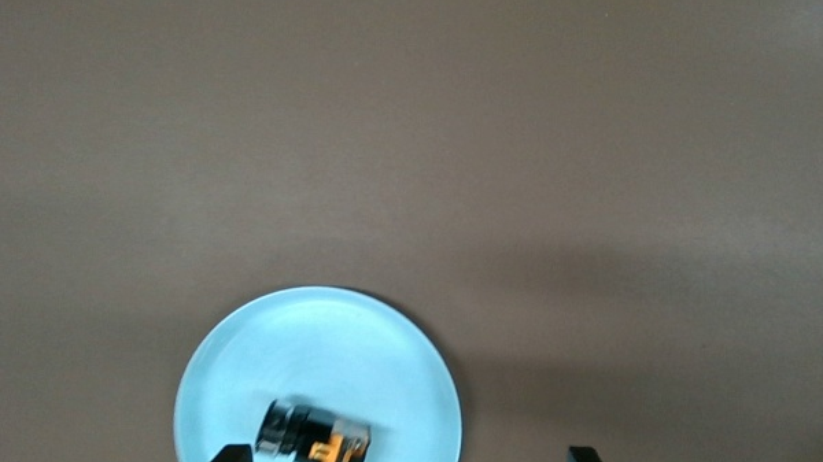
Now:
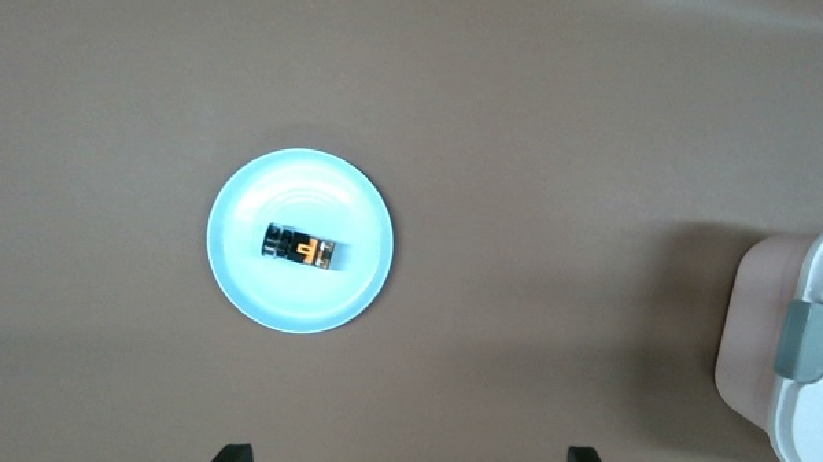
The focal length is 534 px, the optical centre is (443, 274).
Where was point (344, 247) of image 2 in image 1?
[387, 433]
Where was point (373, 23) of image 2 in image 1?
[447, 90]
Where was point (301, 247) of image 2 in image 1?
[316, 448]
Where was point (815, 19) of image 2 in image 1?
out of view
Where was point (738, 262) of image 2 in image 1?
out of view
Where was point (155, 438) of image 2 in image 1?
out of view
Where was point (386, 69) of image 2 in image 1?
[463, 160]
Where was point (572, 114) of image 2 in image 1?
[756, 240]
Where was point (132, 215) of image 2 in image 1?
[71, 367]
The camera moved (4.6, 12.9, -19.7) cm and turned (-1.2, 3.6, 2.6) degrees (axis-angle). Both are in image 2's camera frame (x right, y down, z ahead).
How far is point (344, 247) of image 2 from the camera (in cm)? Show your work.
Same point in image 1: (387, 433)
Lens distortion: small
Corrected for the turn = (387, 433) rotated by (1.2, -3.6, -2.6) degrees = (360, 425)
Shift in y = 425 - 247 = 178 px
Pixels from centre = 425 - 274 = 151 px
Depth = (focal length · move down - pixels from centre · move ahead) / shift = (534 · 12.9 - 151 · (-19.7)) / 178 = (6888.6 - (-2974.7)) / 178 = 9863.3 / 178 = 55.4 cm
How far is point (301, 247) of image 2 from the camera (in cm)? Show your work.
Same point in image 1: (316, 448)
Lens distortion: small
Corrected for the turn = (316, 448) rotated by (1.2, -3.6, -2.6) degrees = (289, 445)
Shift in y = 445 - 247 = 198 px
Pixels from centre = 445 - 274 = 171 px
Depth = (focal length · move down - pixels from centre · move ahead) / shift = (534 · 12.9 - 171 · (-19.7)) / 198 = (6888.6 - (-3368.7)) / 198 = 10257.3 / 198 = 51.8 cm
